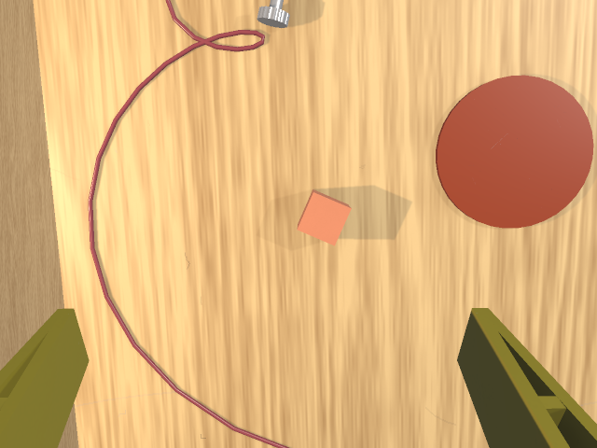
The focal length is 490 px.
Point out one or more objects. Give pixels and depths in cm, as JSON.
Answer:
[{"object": "coaster", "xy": [514, 151], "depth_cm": 31.1}, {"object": "block", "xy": [324, 217], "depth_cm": 29.7}]

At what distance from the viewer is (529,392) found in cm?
9.1

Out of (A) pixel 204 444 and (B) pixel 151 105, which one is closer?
(B) pixel 151 105

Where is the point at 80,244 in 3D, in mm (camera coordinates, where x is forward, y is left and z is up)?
(327, 150, -14)

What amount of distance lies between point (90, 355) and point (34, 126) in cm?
85.8

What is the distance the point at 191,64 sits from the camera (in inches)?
12.19

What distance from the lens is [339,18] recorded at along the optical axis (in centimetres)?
30.5

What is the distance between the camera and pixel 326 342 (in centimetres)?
33.5

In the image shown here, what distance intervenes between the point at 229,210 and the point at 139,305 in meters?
0.092

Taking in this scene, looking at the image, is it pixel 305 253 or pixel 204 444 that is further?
pixel 204 444

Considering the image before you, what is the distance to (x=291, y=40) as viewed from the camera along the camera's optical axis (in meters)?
0.307

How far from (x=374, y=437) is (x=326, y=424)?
0.115 ft

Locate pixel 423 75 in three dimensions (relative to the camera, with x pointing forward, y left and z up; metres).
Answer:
(0.309, -0.078, 0.093)

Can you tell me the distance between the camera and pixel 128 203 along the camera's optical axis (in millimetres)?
323

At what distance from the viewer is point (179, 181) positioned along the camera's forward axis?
1.051 feet

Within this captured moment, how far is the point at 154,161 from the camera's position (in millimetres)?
319

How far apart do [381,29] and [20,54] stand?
3.194 ft
